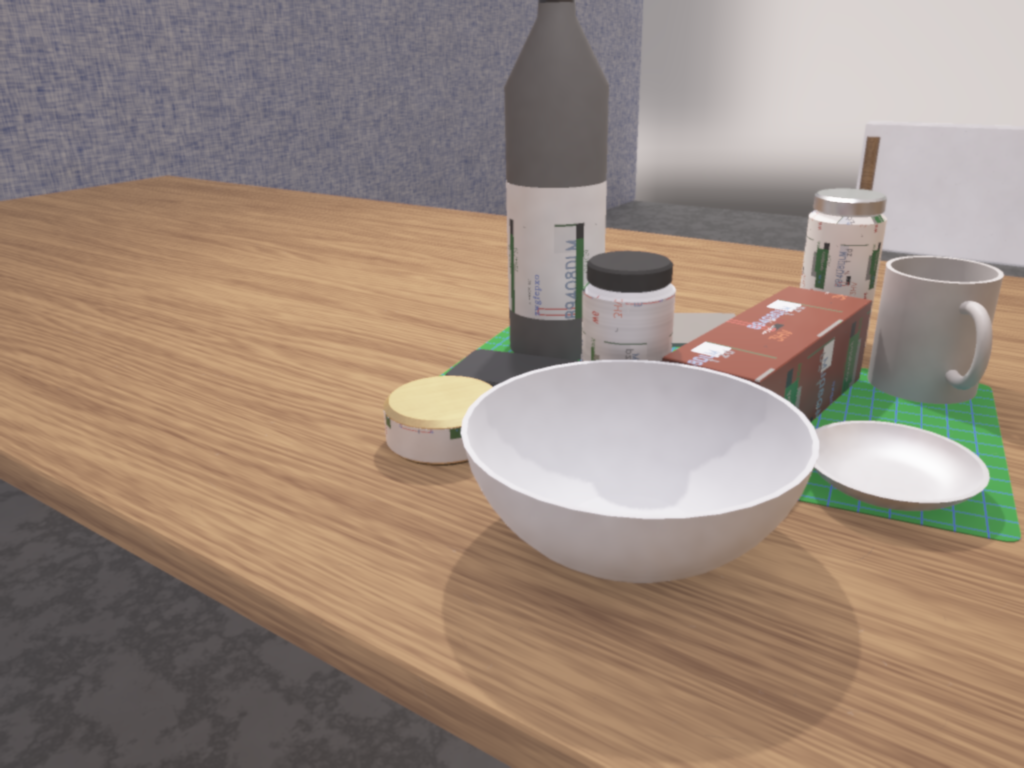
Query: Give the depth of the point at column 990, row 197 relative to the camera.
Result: 163.7 cm
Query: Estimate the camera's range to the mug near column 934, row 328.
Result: 60.4 cm
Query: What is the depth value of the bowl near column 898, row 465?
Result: 52.9 cm
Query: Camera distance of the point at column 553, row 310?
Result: 70.3 cm
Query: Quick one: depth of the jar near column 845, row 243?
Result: 68.0 cm
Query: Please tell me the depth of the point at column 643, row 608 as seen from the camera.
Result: 40.9 cm
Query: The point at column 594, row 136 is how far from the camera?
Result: 65.6 cm
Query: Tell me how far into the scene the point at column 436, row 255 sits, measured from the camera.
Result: 109.9 cm
